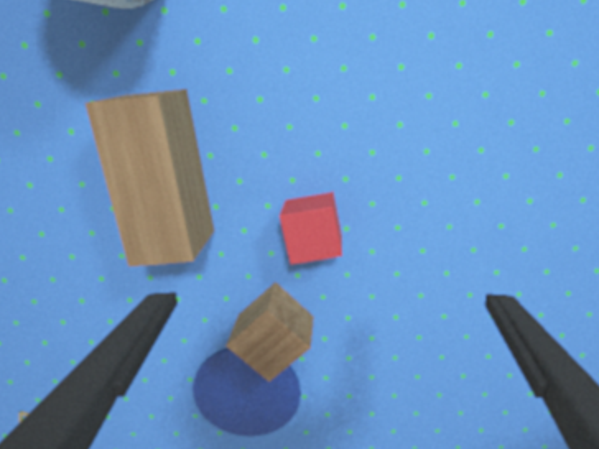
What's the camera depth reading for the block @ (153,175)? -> 30.8 cm.
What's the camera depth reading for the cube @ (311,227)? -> 33.1 cm.
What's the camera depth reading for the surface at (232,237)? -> 38.3 cm.
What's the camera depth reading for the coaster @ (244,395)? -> 43.4 cm.
